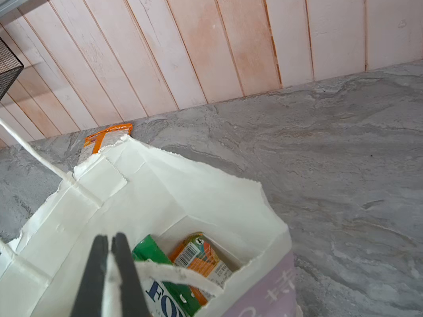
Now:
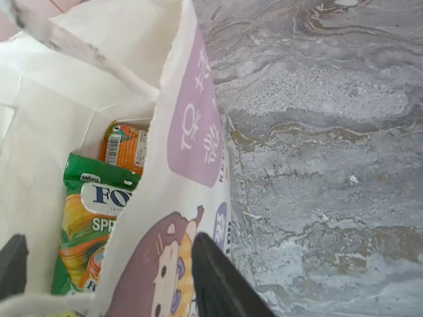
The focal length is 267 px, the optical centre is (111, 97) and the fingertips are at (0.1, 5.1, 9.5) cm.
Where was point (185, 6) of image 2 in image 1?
[274, 241]
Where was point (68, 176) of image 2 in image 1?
[137, 252]
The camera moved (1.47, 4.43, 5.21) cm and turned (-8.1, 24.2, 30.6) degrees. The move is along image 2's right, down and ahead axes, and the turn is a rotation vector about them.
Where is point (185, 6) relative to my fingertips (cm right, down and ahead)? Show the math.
Match in image 1: (274, 241)
Lens distortion: small, but non-square pixels can throw off triangulation
Depth ≈ 11.7 cm
Right of the camera ≈ 3.2 cm
Down from the camera ≈ -3.7 cm
Offset = (right, down, depth) − fingertips = (3.2, -3.7, 11.7) − (0.1, 5.1, 9.5) = (3.1, -8.8, 2.2) cm
Would closing now pinch that exact spot? no
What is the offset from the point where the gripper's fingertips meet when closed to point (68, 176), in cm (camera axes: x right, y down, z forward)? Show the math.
Match in image 1: (137, 252)
Lens distortion: small, but non-square pixels can throw off triangulation
Depth ≈ 25.8 cm
Right of the camera ≈ -4.2 cm
Down from the camera ≈ 7.1 cm
Offset = (right, down, depth) − fingertips = (-4.2, 7.1, 25.8) − (0.1, 5.1, 9.5) = (-4.3, 2.0, 16.3) cm
Would closing now pinch that exact spot? no
